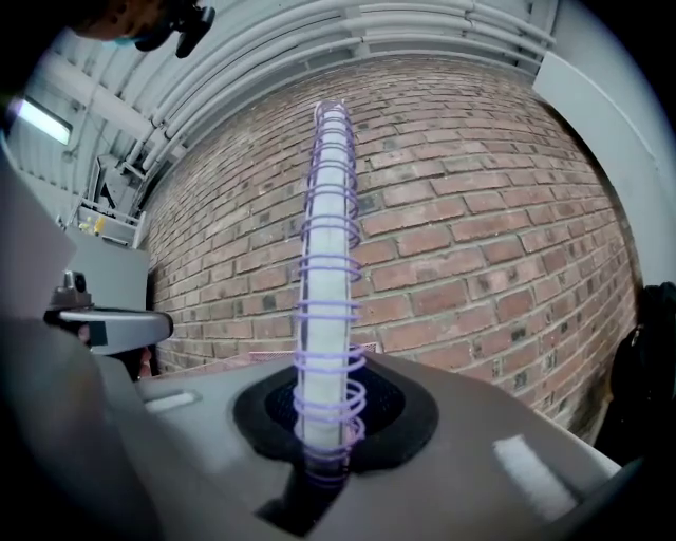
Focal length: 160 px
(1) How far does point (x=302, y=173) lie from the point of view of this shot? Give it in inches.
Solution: 16.5 in
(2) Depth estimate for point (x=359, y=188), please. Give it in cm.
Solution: 36.1 cm
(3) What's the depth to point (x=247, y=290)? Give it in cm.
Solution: 39.2 cm
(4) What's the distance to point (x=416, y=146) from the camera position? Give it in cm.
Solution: 34.6 cm
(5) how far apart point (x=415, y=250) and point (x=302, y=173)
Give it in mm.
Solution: 373 mm
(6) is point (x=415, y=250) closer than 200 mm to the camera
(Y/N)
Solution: N
